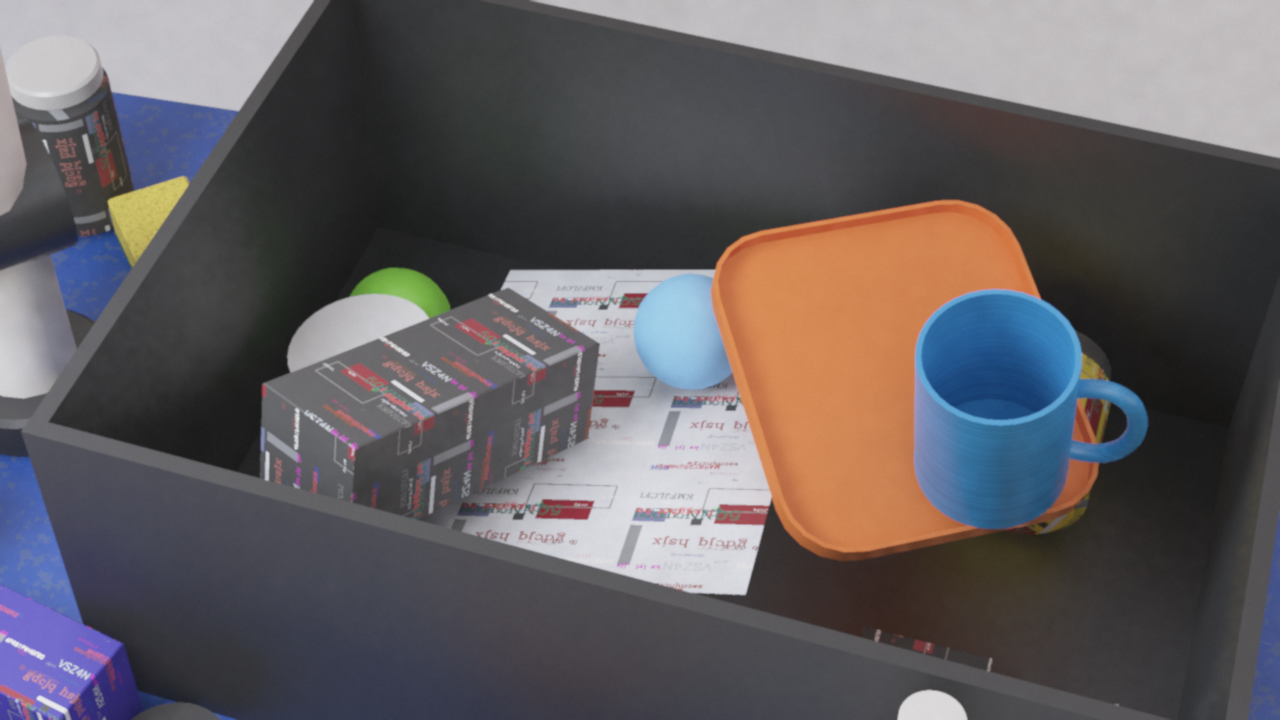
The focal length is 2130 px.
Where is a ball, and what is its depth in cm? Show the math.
Pixel: (681, 334)
Opposite edges: (667, 279), (690, 388)
Size in pixels = √((690 − 667)² + (388 − 279)²) = 111 px
Actual size ≈ 6.3 cm
Distance = focal length × actual size ÷ size in pixels = 2130 × 6.3 ÷ 111 = 120.9 cm
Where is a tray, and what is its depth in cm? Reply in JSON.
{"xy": [852, 365], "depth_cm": 118.7}
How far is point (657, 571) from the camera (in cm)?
111.1
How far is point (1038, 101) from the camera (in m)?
2.65
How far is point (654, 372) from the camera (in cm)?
121.6
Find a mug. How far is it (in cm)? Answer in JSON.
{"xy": [1004, 379], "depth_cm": 115.6}
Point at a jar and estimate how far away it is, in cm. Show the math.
Pixel: (73, 123)
Opposite edges: (48, 37), (94, 234)
Size in pixels = √((94 − 48)² + (234 − 37)²) = 202 px
Actual size ≈ 13.7 cm
Distance = focal length × actual size ÷ size in pixels = 2130 × 13.7 ÷ 202 = 144.5 cm
